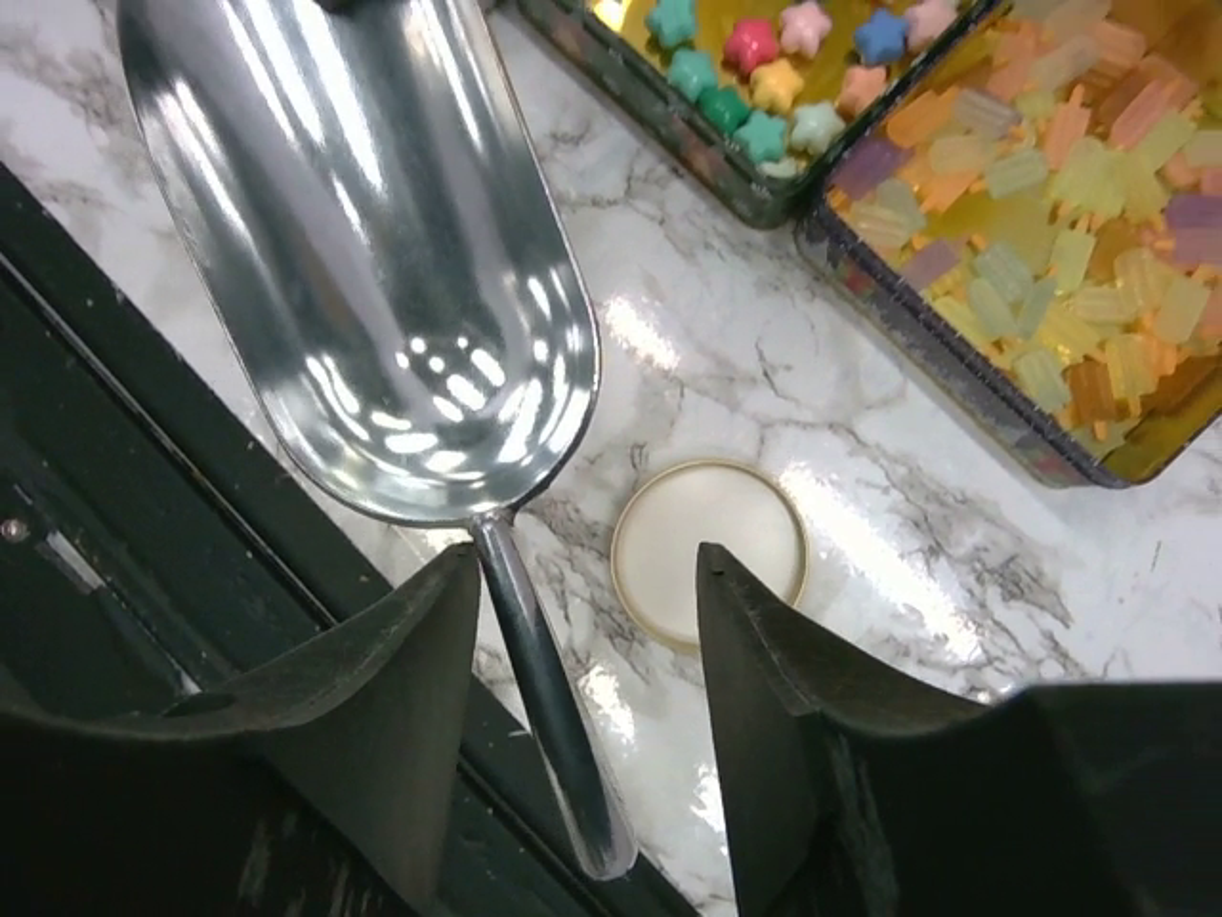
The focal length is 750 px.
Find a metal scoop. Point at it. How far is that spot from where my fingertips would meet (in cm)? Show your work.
Where the fingertips would meet: at (585, 562), depth ≈ 14.9 cm
Metal scoop: at (346, 167), depth ≈ 12.3 cm
Forward = object depth - fingertip depth = 12.3 - 14.9 = -2.6 cm
Right of the fingertips ≈ -3.9 cm
Down from the fingertips ≈ -6.8 cm
Straight-line distance = sqrt(forward^2 + right^2 + down^2) = sqrt((-2.6)^2 + (-3.9)^2 + (-6.8)^2) = 8.3 cm
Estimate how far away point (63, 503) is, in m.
0.357
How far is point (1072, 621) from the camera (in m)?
0.327
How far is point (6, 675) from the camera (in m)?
0.352
